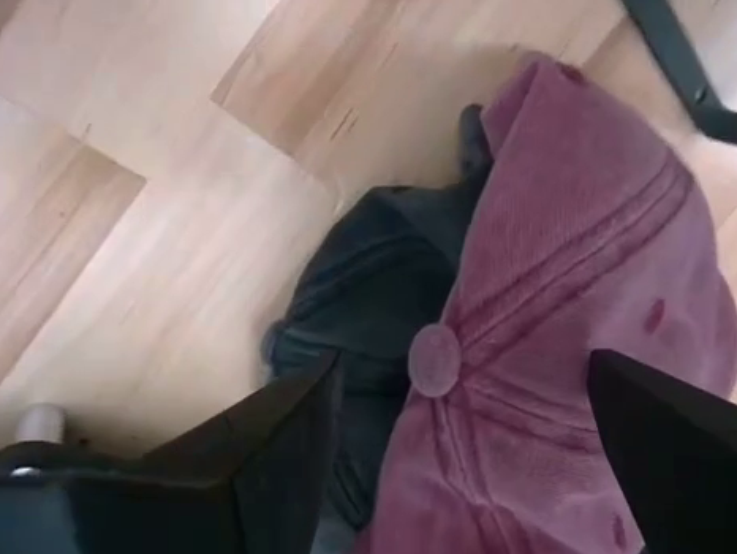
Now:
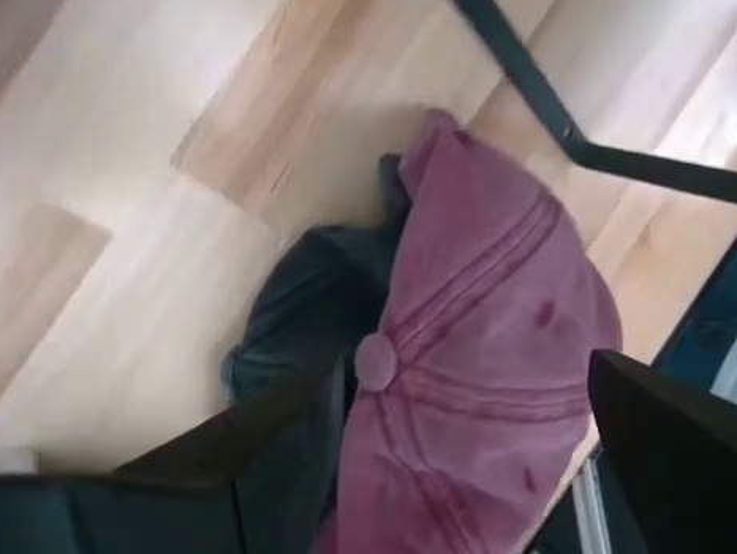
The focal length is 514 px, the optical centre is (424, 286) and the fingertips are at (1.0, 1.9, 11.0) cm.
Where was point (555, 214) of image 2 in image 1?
[687, 185]
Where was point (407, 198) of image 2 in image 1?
[488, 155]
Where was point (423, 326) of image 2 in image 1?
[498, 320]
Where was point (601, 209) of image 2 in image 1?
[733, 193]
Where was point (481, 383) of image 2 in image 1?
[572, 403]
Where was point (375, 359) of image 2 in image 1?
[434, 356]
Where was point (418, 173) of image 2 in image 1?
[505, 122]
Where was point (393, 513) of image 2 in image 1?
[439, 550]
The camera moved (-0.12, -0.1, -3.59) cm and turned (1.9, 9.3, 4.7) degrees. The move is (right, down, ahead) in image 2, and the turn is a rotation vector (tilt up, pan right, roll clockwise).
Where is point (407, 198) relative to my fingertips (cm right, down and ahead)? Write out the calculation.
In image 1: (488, 155)
Lens distortion: small
Corrected for the turn = (488, 155) rotated by (-1.9, -9.3, -4.7) degrees = (394, 172)
Parallax in y = 172 − 198 = -26 px
Pixels from centre = 172 − 286 = -114 px
Depth = (focal length × move down − pixels from centre × move ahead) ÷ parallax = (514 × (-0.1) − (-114) × (-3.59)) ÷ (-26) = (-51.4 − 409.26) ÷ (-26) = -460.66 ÷ (-26) = 17.7 cm
Right of the camera = (x − centre x) × depth ÷ focal length = (407 − 424) × 17.7 ÷ 514 = -0.6 cm
Down from the camera = (y − centre y) × depth ÷ focal length = (198 − 286) × 17.7 ÷ 514 = -3.0 cm
From the fingertips = (right, down, depth) − fingertips = (-0.6, -3.0, 17.7) − (1.0, 1.9, 11.0) = (-1.6, -4.9, 6.7) cm
Would the fingertips close on that exact spot? no
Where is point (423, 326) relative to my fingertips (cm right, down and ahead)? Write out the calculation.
In image 1: (498, 320)
Lens distortion: small
Corrected for the turn = (498, 320) rotated by (-1.9, -9.3, -4.7) degrees = (417, 334)
Parallax in y = 334 − 326 = 8 px, too small to triangulate
Depth by eye ≈ 15.1 cm
Right of the camera = (x − centre x) × depth ÷ focal length = (423 − 424) × 15.1 ÷ 514 = 0.0 cm
Down from the camera = (y − centre y) × depth ÷ focal length = (326 − 286) × 15.1 ÷ 514 = 1.2 cm
From the fingertips = (right, down, depth) − fingertips = (0.0, 1.2, 15.1) − (1.0, 1.9, 11.0) = (-1.0, -0.7, 4.1) cm
Would the fingertips close on that exact spot? no
